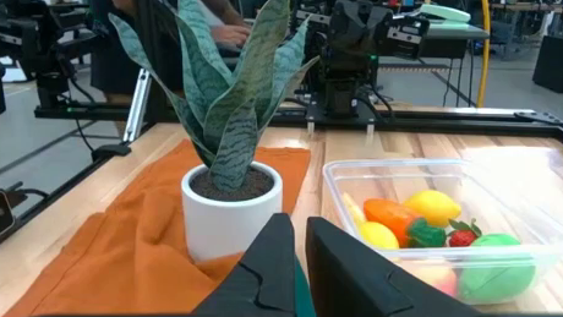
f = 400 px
**Question:** Between the spot at pixel [365, 287] and the spot at pixel [408, 165], what's the distance? Answer in centimeters. Number only.
**Answer:** 37.8

**Question:** what depth is the spot at pixel [365, 287] at
Answer in centimeters. Number only.
**Answer:** 6.8

**Question:** I want to know how far the spot at pixel [328, 134] is from the spot at pixel [525, 285]. Answer in centimeters. Number only.
**Answer:** 45.9

**Question:** Determine the distance from the spot at pixel [170, 233] to the spot at pixel [111, 289]. Answer in centimeters. Number only.
**Answer:** 9.2

**Question:** The spot at pixel [328, 134] — depth? Answer in centimeters. Number only.
**Answer:** 72.9

**Question:** Is the spot at pixel [525, 285] nearer than 20 cm to the camera or not? Yes or no?
**Answer:** No.

**Question:** How far off is the spot at pixel [540, 116] from whoever took this picture? Answer in centimeters. Number only.
**Answer:** 77.1

**Question:** Depth to the spot at pixel [408, 165], please. Answer in centimeters. Number only.
**Answer:** 42.7

